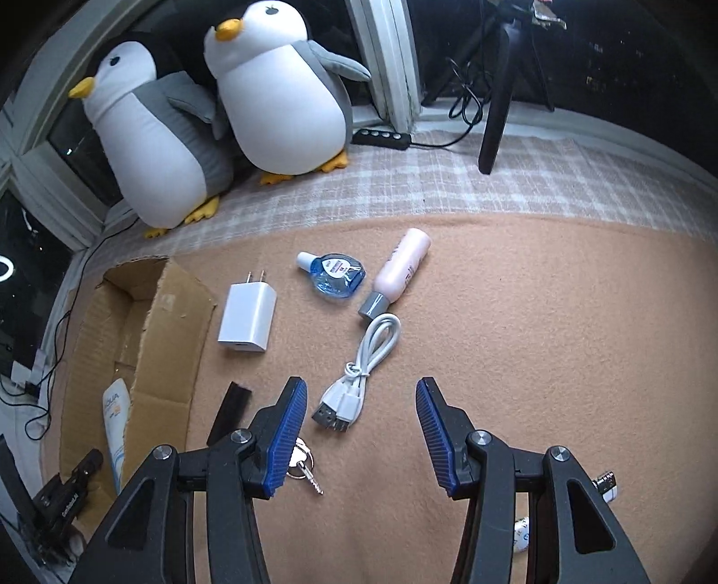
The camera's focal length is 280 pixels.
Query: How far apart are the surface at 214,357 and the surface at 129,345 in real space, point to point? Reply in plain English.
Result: It's about 13.8 centimetres.
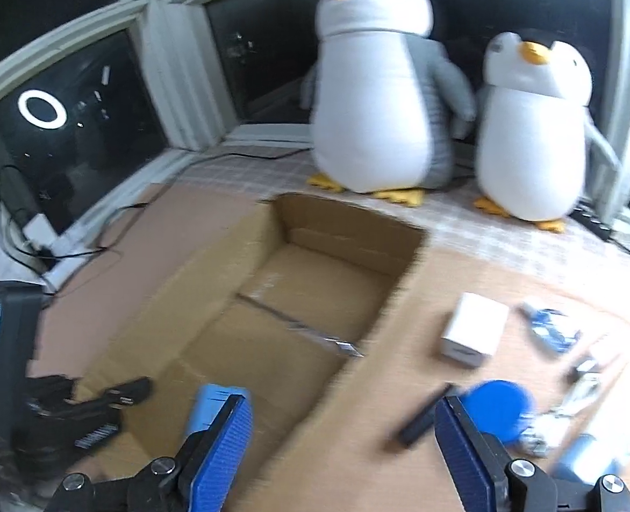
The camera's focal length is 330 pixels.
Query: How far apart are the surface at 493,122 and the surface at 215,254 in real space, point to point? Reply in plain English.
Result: It's about 29.4 centimetres.
